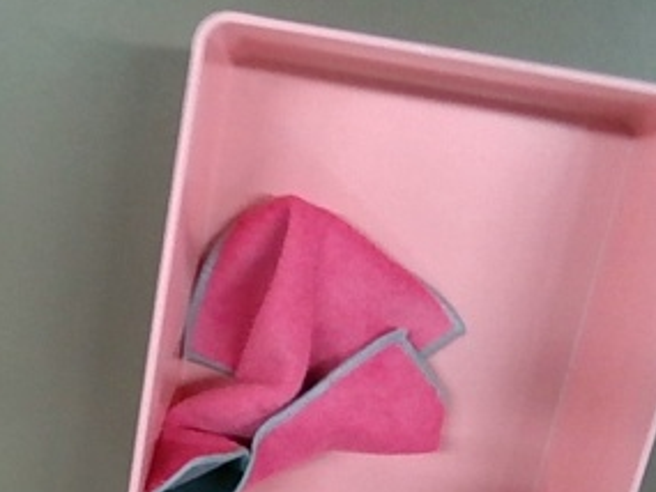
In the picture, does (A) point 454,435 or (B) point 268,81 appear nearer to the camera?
(B) point 268,81

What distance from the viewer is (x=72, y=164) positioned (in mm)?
493

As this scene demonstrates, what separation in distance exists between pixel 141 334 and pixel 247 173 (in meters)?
0.112

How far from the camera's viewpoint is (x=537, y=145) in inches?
19.93

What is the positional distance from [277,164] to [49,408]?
0.197 meters

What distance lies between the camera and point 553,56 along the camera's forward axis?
0.499 metres

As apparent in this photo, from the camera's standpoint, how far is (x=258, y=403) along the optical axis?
48.3cm

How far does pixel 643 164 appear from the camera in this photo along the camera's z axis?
49.9 centimetres

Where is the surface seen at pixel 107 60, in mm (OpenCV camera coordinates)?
(-120, -100, 486)

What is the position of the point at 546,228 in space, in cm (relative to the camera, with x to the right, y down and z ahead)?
(11.9, -0.8, 51.4)

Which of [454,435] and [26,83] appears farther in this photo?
[454,435]

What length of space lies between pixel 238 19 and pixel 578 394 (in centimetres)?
28.3

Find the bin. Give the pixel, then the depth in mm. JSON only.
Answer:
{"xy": [532, 481], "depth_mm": 535}

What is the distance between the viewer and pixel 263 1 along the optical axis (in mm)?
486

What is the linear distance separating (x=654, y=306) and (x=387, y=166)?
155 millimetres

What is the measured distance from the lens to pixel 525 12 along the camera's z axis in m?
0.494

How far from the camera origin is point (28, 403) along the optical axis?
51.1 cm

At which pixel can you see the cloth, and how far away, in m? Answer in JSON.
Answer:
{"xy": [302, 366], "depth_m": 0.489}
